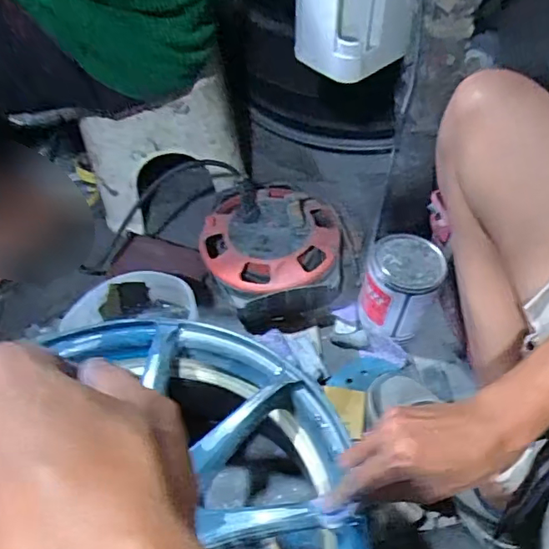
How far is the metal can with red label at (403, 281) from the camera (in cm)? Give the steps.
Edges: (418, 236), (382, 337)
True size ≈ 15.2 cm
Size in the image = sqrt((418 - 382)^2 + (337 - 236)^2) = 107 px
Focal length ≈ 540 px
Depth = focal length * true size / size in the image = 540 * 15.2 / 107 = 76.7 cm
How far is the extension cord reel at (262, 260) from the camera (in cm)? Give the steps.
Edges: (264, 186), (263, 333)
True size ≈ 22.0 cm
Size in the image = sqrt((264 - 263)^2 + (333 - 186)^2) = 147 px
Depth = focal length * true size / size in the image = 540 * 22.0 / 147 = 80.8 cm
